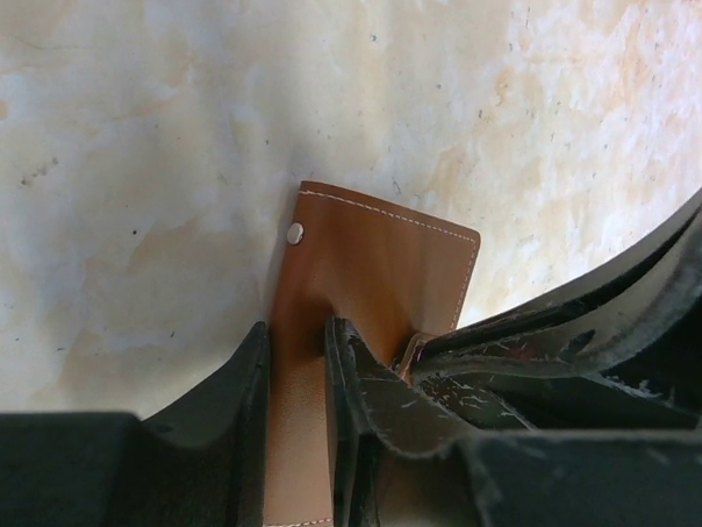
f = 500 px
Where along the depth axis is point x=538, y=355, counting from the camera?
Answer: 4.7 inches
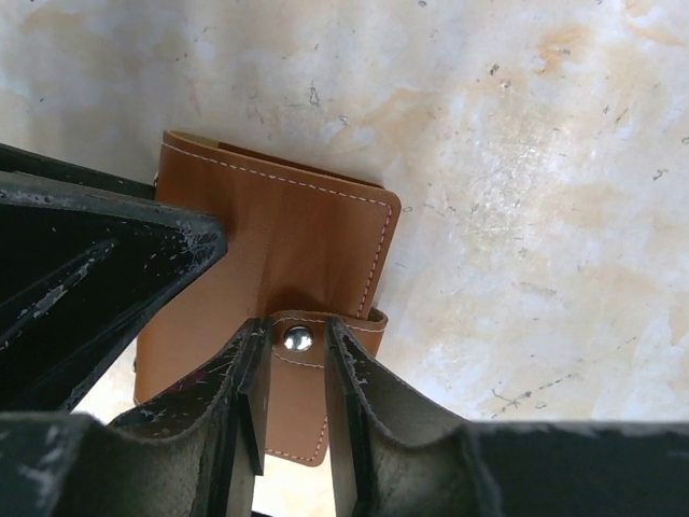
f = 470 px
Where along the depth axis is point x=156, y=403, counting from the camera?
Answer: 3.0 inches
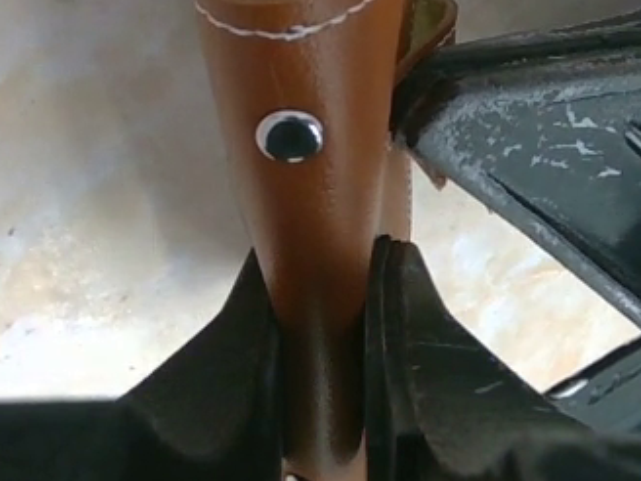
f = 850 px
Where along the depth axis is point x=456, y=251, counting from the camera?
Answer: 8.6 inches
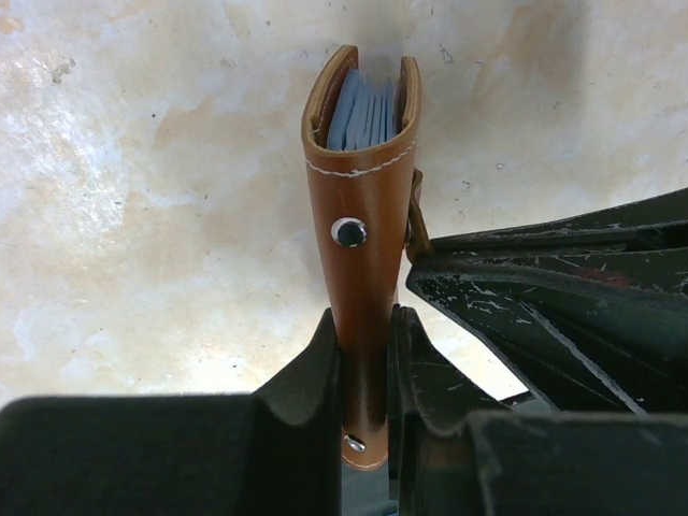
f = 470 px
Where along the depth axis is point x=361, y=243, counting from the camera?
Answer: 3.5 inches
